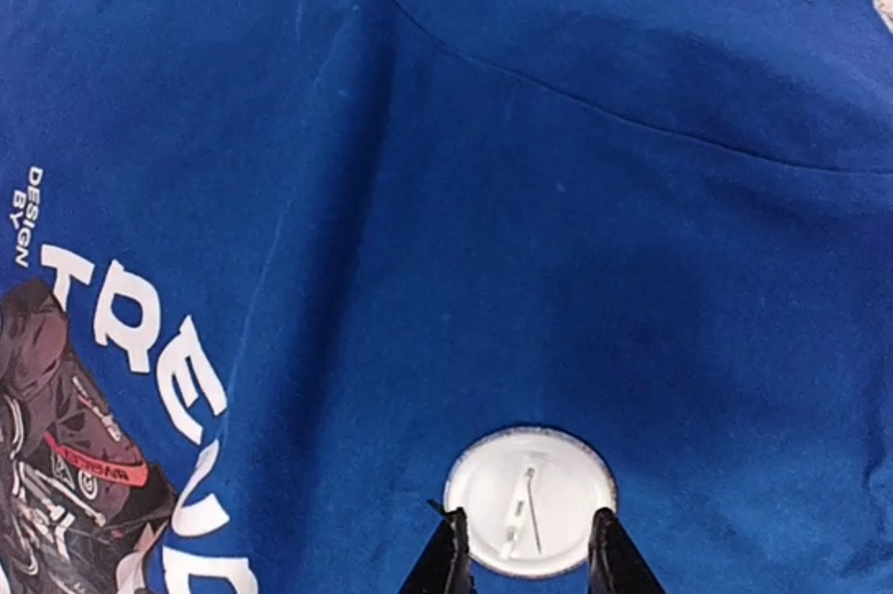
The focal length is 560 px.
Query: is the gripper's straight-ahead path within 4 cm of the round white badge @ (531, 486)? Answer yes or no.
Result: Yes.
Query: Which side of the royal blue T-shirt @ (414, 156) are the gripper jaws on in the image, right or left?
Result: right
Query: Is 2 cm of forward travel too little to carry the fingertips to the point where they line up with the round white badge? Answer yes or no.
Result: Yes.
Query: Avoiding the royal blue T-shirt @ (414, 156): gripper up or down in frame?
Result: down
